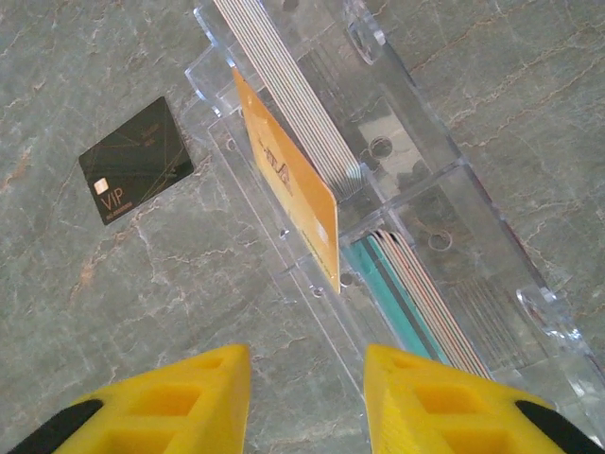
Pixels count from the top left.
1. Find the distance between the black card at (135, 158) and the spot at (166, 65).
Just about 6.3 centimeters.
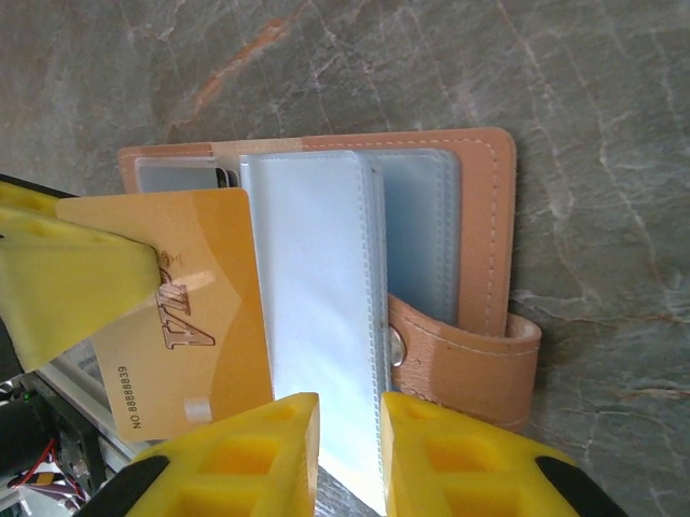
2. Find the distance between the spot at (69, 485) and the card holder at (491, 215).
Just about 48.0 centimeters.
